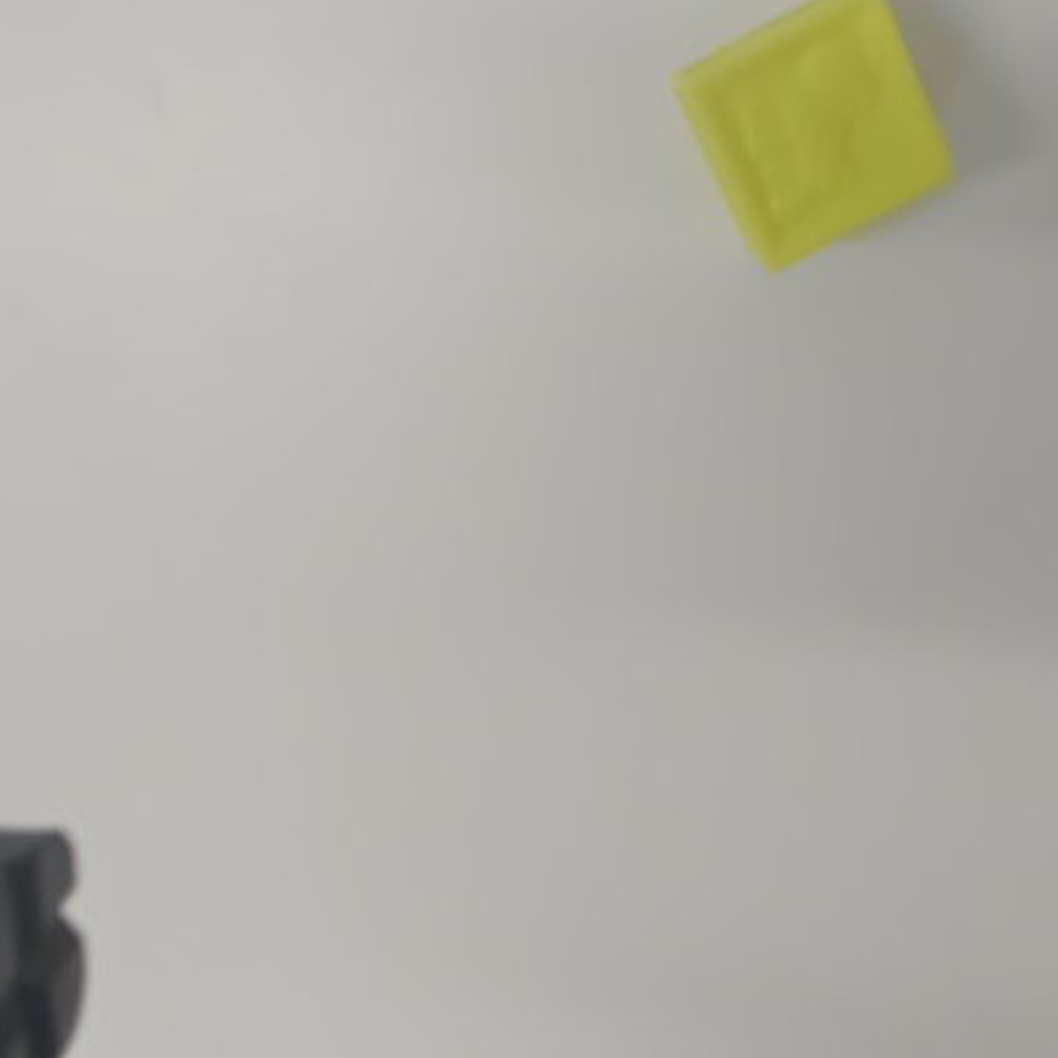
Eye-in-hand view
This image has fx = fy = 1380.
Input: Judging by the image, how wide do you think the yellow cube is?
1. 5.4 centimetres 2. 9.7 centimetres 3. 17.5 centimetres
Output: 1. 5.4 centimetres
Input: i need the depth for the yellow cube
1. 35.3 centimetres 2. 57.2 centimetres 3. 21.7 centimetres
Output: 1. 35.3 centimetres
